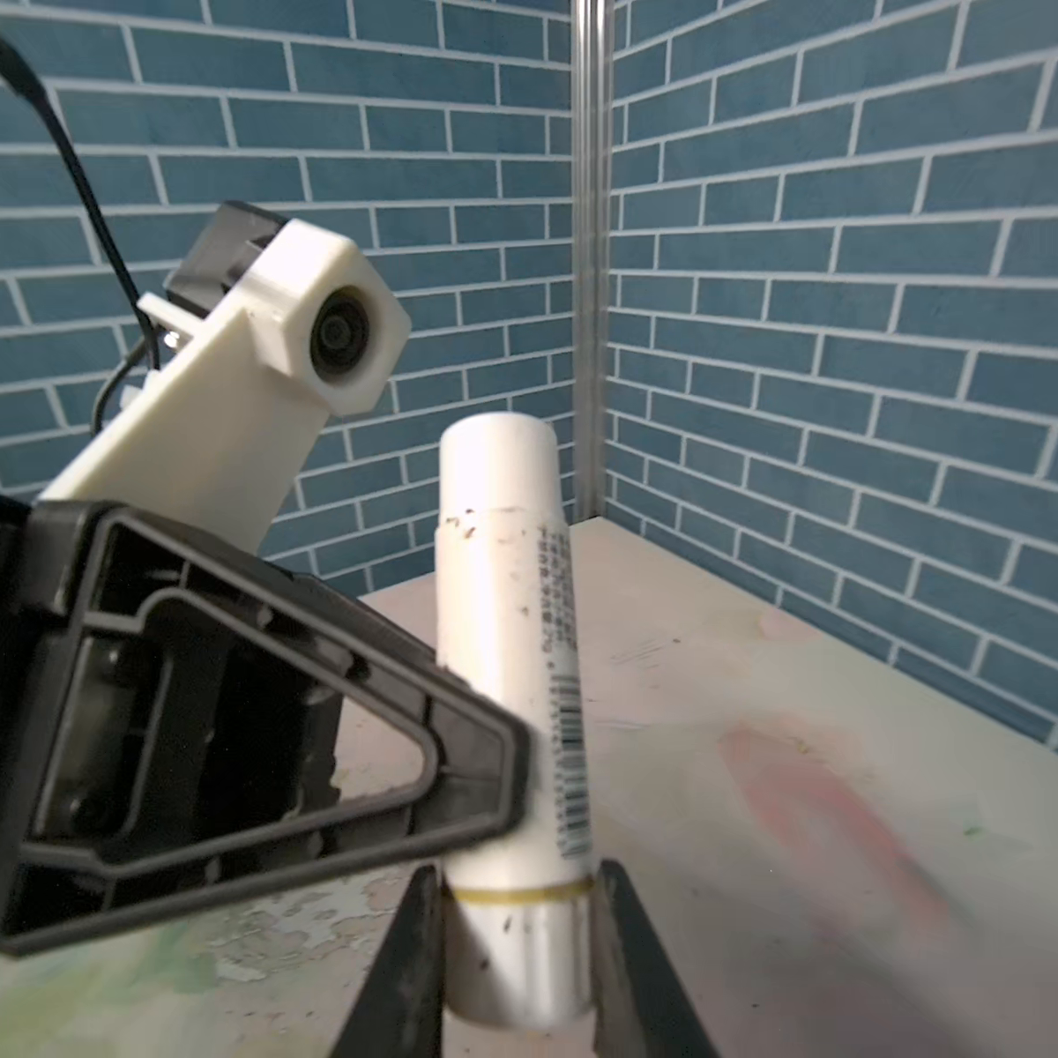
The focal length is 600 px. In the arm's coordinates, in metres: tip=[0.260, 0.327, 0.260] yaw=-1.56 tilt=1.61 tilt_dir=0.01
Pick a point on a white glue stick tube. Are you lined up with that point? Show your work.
White glue stick tube: at (517, 909)
Going straight down, the gripper lands at: (505, 896)
Error right in the image ~ 0.002 m
Error up in the image ~ -0.006 m
Image right, in the arm's axes = (cos(yaw), sin(yaw)) = (cos(-1.56), sin(-1.56)) = (0.011, -1.000)
Image up, in the arm's axes = (-sin(yaw), cos(yaw)) = (1.000, 0.011)
Move = error right * image right + error up * image up = 0.002 * (0.011, -1.000) + (-0.006) * (1.000, 0.011) = (-0.006, -0.002) m
Goal = tip + move = (0.260, 0.327) + (-0.006, -0.002) = (0.254, 0.325) m
Distance to move = sqrt((-0.006)**2 + (-0.002)**2) = 0.006 m
Lined up (within 0.02 m)? 0.006 < 0.02, so yes
